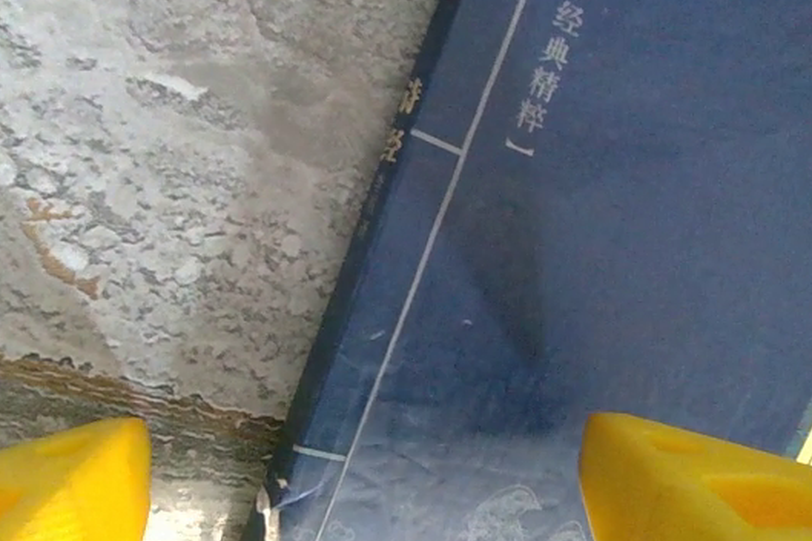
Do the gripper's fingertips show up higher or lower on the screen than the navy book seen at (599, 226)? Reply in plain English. In the image, the gripper's fingertips appear lower than the navy book seen at (599, 226).
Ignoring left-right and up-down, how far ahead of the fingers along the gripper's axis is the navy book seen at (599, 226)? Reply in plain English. Measured along the approach axis, the fingertips are short of the navy book seen at (599, 226) by 2.2cm.
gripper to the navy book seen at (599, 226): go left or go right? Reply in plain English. Horizontally, the navy book seen at (599, 226) is offset from the gripper to the right.
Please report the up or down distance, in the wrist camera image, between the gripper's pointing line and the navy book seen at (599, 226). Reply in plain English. To bring the jaws onto the navy book seen at (599, 226) vertically in the wrist view, the gripper should travel 2.7cm up.
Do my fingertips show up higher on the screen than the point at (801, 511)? Yes.
